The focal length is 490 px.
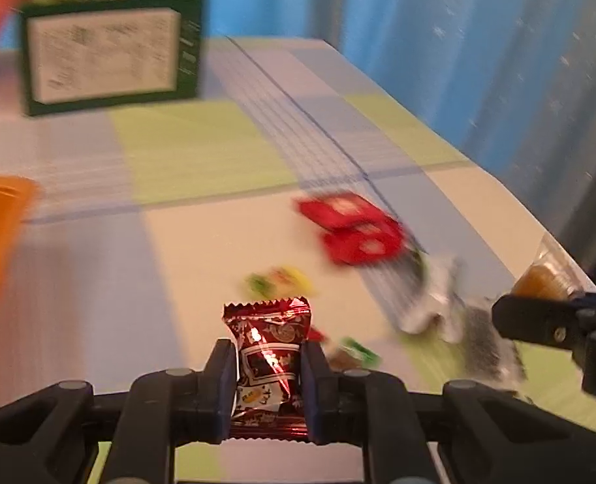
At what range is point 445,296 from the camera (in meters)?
0.35

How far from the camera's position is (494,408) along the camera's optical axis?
0.283 feet

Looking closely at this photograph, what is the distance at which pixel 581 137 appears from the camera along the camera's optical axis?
3.347 feet

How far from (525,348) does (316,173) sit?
254 mm

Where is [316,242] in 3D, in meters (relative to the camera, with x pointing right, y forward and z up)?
(0.015, 0.399, -0.001)

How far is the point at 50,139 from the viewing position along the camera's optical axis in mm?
433

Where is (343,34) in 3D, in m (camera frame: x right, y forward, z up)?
(0.083, 0.796, 0.362)

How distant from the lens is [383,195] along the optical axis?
47.0cm

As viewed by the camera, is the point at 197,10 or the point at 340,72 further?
the point at 340,72

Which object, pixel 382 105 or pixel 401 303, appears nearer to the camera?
pixel 401 303

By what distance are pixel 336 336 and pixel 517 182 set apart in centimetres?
102.2

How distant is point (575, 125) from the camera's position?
1.02 m

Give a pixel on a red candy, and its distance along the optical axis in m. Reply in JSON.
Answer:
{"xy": [267, 342], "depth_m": 0.154}

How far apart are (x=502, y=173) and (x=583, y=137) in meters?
0.24

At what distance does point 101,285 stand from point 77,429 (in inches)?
10.24

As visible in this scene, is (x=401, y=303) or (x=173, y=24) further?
(x=173, y=24)

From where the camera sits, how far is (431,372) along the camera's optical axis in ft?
1.05

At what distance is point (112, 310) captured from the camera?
309 mm
